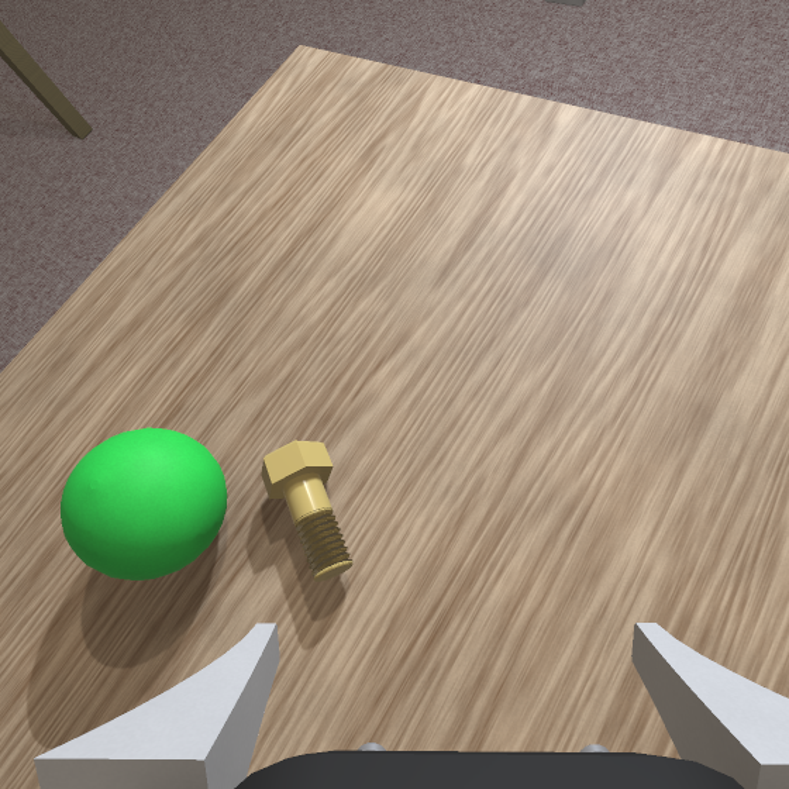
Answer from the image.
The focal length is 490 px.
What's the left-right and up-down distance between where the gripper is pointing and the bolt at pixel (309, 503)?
Left by 0.049 metres, up by 0.010 metres.
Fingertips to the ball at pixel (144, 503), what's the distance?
~0.108 metres.
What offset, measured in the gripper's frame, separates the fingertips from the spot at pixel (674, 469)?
Right by 0.087 metres, up by 0.024 metres, forward by 0.063 metres.
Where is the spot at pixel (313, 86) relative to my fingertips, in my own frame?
Left by 0.075 metres, up by 0.216 metres, forward by 0.240 metres.
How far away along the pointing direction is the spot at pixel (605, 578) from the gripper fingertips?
~0.045 metres.
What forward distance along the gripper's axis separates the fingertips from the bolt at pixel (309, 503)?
~0.059 metres.
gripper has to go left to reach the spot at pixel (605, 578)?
No.
